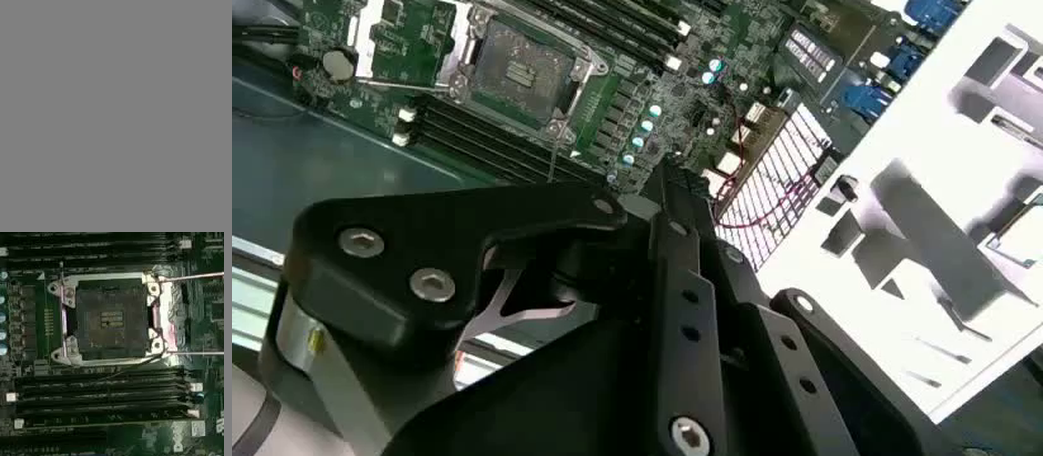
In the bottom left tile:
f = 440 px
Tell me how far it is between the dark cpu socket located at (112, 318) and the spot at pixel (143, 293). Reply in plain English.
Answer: The actual distance between the dark cpu socket located at (112, 318) and the spot at pixel (143, 293) is close to 3.3 cm.
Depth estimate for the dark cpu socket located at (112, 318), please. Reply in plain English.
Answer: From the viewpoint of this photo, the dark cpu socket located at (112, 318) is 37.1 cm away.
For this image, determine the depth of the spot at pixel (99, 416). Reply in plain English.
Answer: The depth of the spot at pixel (99, 416) is 37.3 cm.
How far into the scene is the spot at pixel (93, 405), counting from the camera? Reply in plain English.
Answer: Measured from the camera, the spot at pixel (93, 405) is 37.1 cm away.
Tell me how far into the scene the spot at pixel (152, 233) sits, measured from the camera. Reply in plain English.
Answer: By my estimate, the spot at pixel (152, 233) is 37.4 cm from the camera.
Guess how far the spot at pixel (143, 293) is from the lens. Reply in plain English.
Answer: The distance between the lens and the spot at pixel (143, 293) is 37.4 cm.
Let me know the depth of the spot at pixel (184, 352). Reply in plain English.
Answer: By my estimate, the spot at pixel (184, 352) is 38.9 cm from the camera.
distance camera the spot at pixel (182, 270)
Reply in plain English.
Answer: From the lens, the spot at pixel (182, 270) is about 38.6 cm away.
